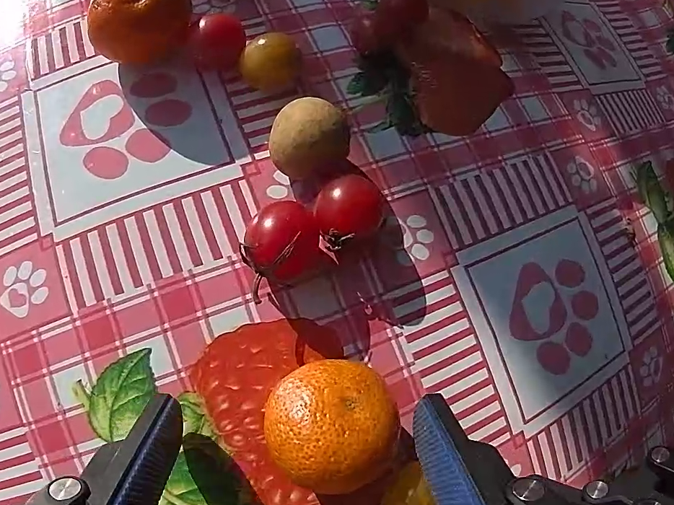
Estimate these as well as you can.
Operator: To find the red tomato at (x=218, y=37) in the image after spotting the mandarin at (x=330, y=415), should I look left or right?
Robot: Left.
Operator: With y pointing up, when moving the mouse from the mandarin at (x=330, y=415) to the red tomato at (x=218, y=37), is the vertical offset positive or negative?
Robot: Positive.
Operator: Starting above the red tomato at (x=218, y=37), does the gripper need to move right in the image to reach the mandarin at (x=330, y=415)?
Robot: Yes.
